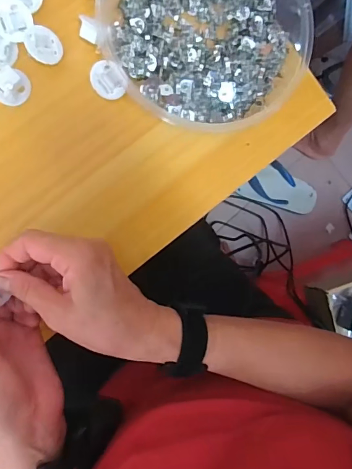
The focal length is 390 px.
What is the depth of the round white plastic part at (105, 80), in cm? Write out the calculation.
Edge pixels: (95, 62), (119, 99)
True size ≈ 3.9 cm
Size in the image = √((119 - 95)² + (99 - 62)²) = 44 px
Depth = focal length × true size / size in the image = 390 × 3.9 / 44 = 34.6 cm
